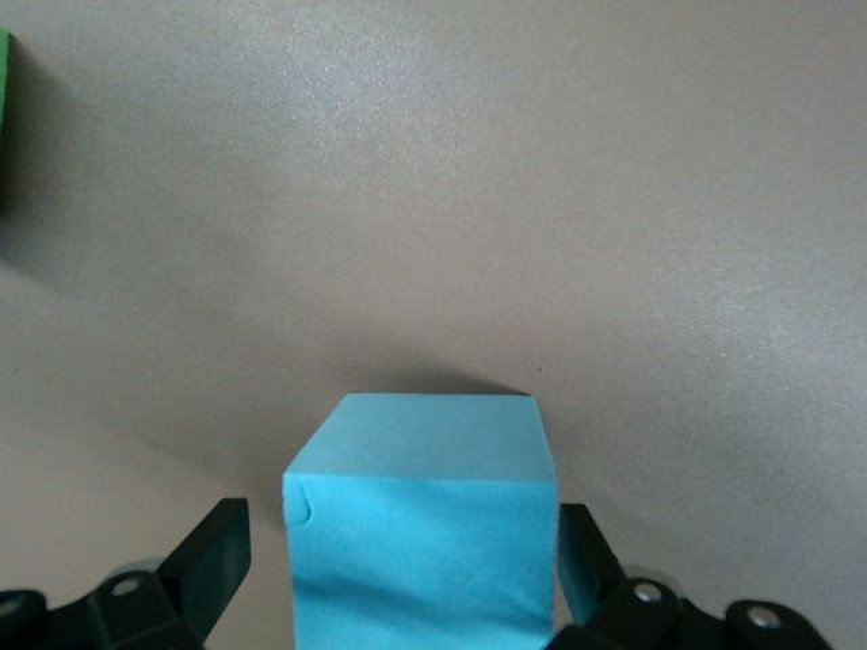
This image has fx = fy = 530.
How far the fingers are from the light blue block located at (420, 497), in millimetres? 55 mm.
